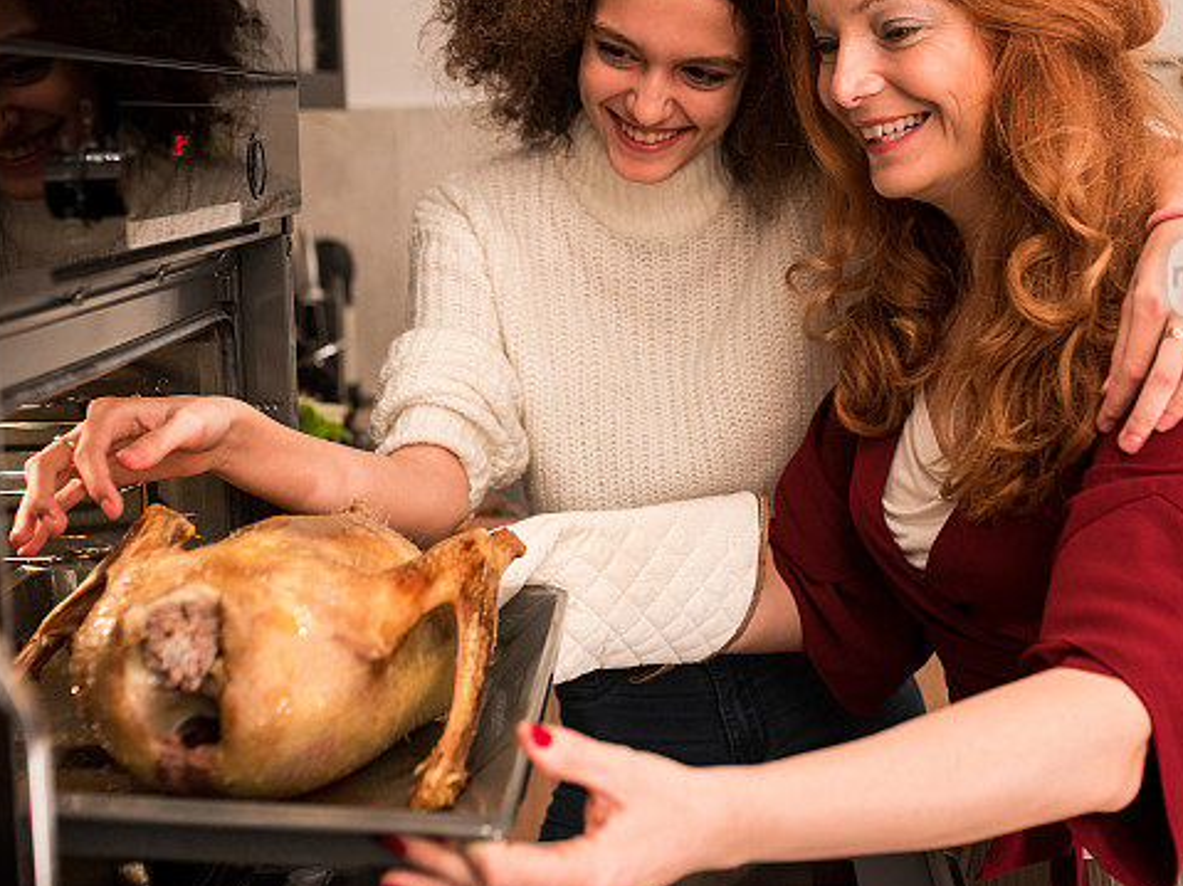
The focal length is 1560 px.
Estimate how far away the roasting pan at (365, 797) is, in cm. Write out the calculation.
Edges: (54, 774), (549, 699)
True span ≈ 18.1 cm
Span in pixels = √((549 − 54)² + (774 − 699)²) = 501 px
Depth = focal length × true span ÷ span in pixels = 1560 × 18.1 ÷ 501 = 56.4 cm
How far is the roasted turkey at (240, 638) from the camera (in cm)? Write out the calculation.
Edges: (22, 648), (489, 673)
True span ≈ 19.3 cm
Span in pixels = √((489 − 22)² + (673 − 648)²) = 468 px
Depth = focal length × true span ÷ span in pixels = 1560 × 19.3 ÷ 468 = 64.3 cm
